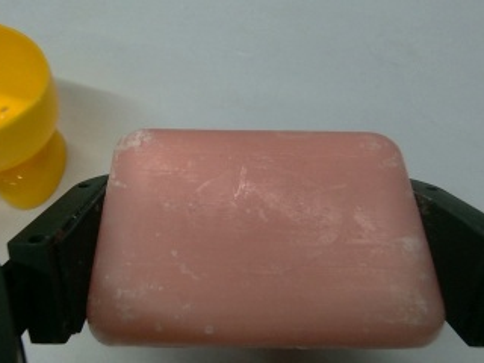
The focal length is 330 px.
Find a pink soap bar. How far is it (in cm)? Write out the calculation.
Location: (262, 250)
Endpoints: (99, 237), (426, 240)
Apparent size = sqrt((426 - 99)^2 + (240 - 237)^2) = 327 px
Actual size: about 7.3 cm
Depth = focal length * actual size / apparent size = 330 * 7.3 / 327 = 7.4 cm
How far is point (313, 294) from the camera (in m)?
0.066
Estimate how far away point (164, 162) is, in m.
0.080
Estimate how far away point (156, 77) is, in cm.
19.8
